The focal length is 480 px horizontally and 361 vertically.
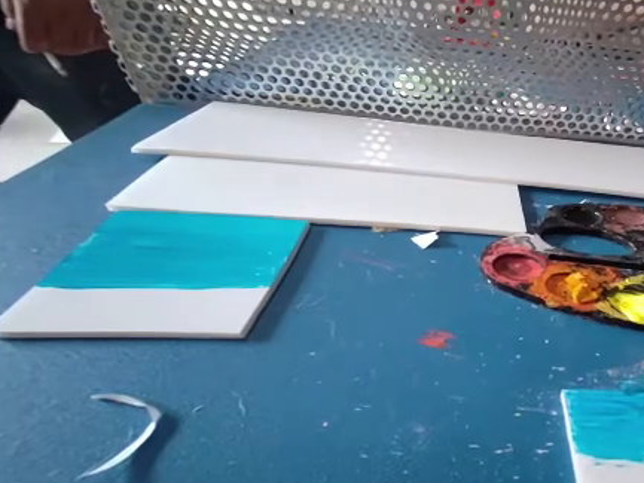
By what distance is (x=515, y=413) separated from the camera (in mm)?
175

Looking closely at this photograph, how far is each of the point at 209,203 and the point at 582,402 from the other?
26.0 centimetres

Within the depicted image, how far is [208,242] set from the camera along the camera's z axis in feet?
0.98

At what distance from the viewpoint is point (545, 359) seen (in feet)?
0.64

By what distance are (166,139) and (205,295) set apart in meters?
0.21

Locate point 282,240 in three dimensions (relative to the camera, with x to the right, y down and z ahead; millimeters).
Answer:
(-18, -1, 296)

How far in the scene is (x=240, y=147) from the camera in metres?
0.41

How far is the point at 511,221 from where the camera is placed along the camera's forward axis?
0.962ft

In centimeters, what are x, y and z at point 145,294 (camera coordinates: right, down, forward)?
(-7.2, 3.2, 26.2)

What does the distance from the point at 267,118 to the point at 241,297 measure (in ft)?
0.88

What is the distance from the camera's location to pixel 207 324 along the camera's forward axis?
23.9cm

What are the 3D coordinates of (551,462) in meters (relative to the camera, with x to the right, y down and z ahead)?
(0.079, 0.107, 0.154)

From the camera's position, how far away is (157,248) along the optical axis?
29.8cm

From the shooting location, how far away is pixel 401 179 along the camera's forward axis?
0.36 metres

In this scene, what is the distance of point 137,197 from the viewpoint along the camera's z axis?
1.140 ft
